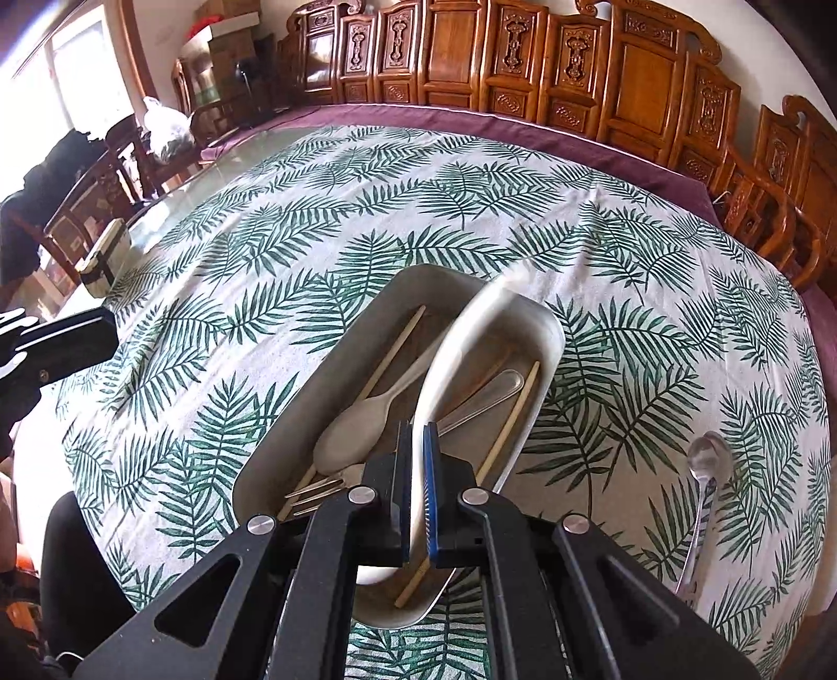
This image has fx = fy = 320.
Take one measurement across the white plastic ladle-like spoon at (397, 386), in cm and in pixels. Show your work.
Real span: about 13.5 cm
Opposite edges: (318, 472), (445, 334)
Apparent span = sqrt((445 - 318)^2 + (472 - 334)^2) = 188 px
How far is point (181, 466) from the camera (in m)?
0.204
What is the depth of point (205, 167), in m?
0.595
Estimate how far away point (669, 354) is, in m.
0.228
